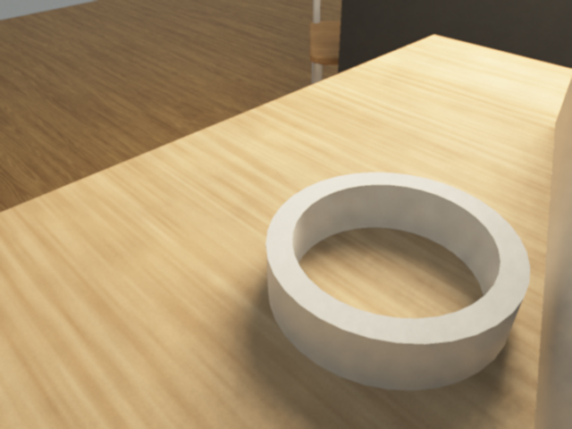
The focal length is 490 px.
The depth of the spot at <463, 14> is 113.6 cm.
The distance from the camera to the spot at <398, 168> is 27.1 cm.
The spot at <407, 177> lies at a distance from the spot at <322, 353> of about 9.3 cm.
The distance between the lens and the spot at <564, 76> is 37.3 cm.
Along the camera's viewing axis, the spot at <50, 135> is 222.9 cm out.
The spot at <407, 177> lies at roughly 22.0 cm from the camera.
